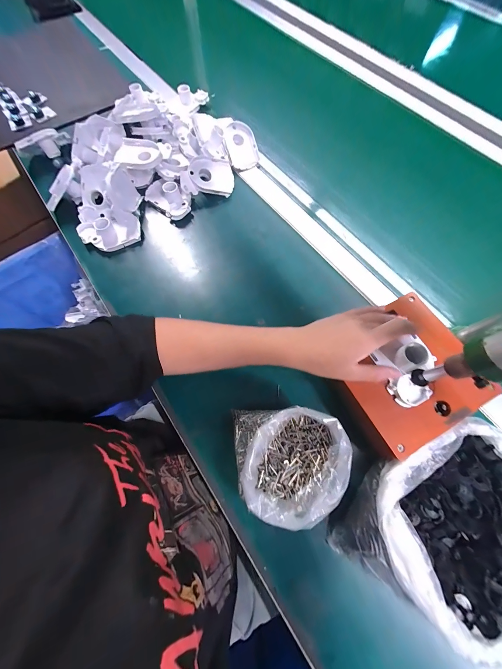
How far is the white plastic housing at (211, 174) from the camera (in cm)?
47.5
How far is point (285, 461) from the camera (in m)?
0.248
